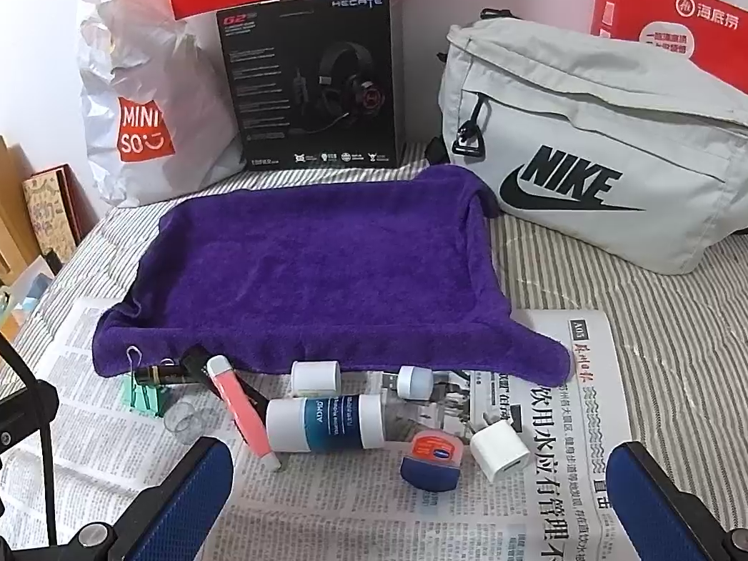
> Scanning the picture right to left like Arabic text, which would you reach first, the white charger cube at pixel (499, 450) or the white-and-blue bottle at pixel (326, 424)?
The white charger cube
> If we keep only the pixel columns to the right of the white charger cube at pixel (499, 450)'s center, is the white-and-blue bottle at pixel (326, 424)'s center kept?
No
